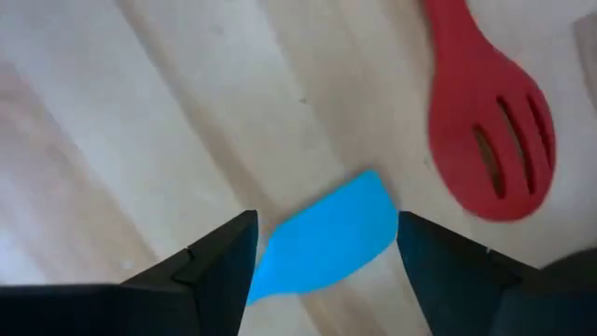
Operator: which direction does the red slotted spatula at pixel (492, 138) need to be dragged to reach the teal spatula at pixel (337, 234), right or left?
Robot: Left.
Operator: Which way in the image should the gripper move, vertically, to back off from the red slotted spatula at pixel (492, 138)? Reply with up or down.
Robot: Down.
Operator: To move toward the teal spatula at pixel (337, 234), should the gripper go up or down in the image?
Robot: Down.
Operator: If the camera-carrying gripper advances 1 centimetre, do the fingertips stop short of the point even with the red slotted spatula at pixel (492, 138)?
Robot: Yep.
